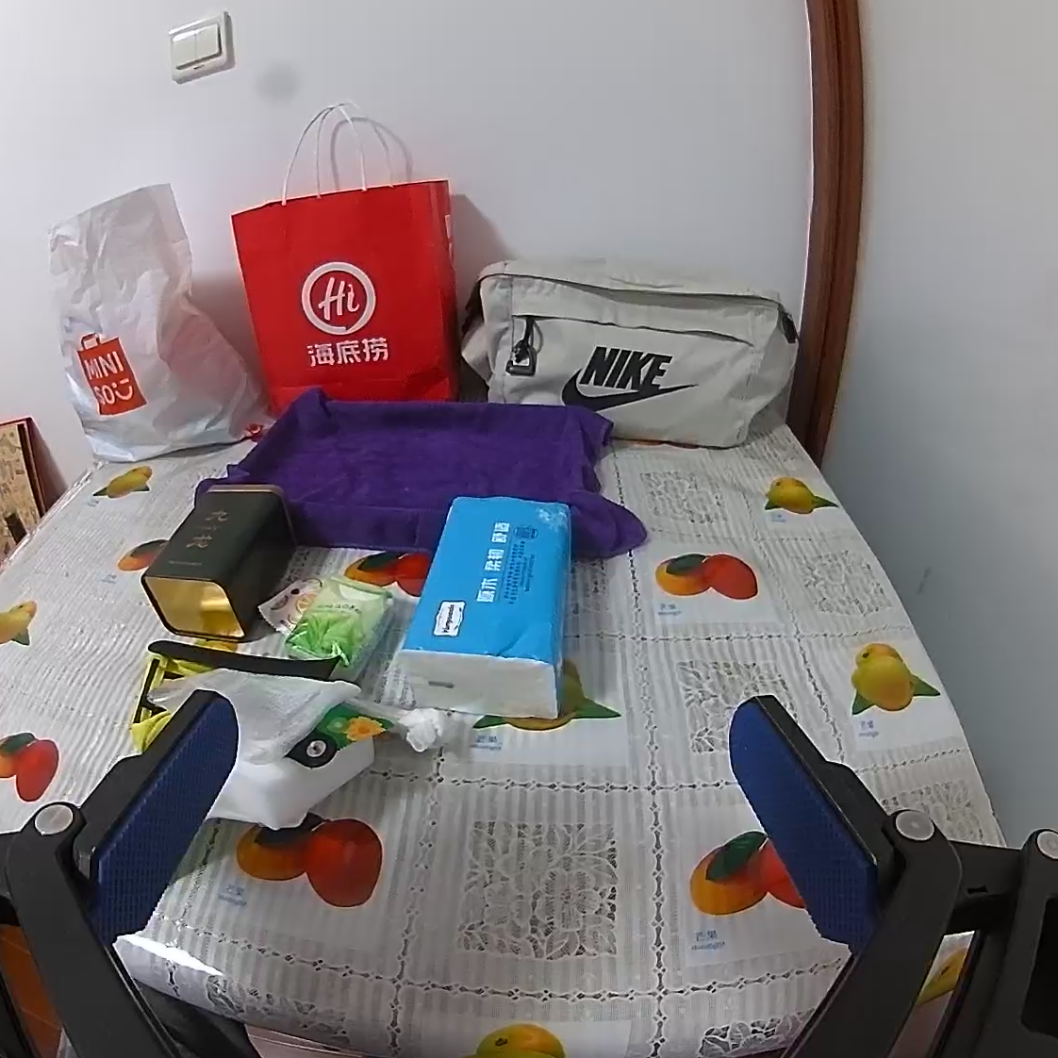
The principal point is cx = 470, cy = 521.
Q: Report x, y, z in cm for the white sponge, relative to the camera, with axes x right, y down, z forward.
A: (-10.2, 12.2, 24.9)
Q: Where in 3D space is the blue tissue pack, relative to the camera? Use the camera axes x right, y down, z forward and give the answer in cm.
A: (0.6, 4.3, 34.4)
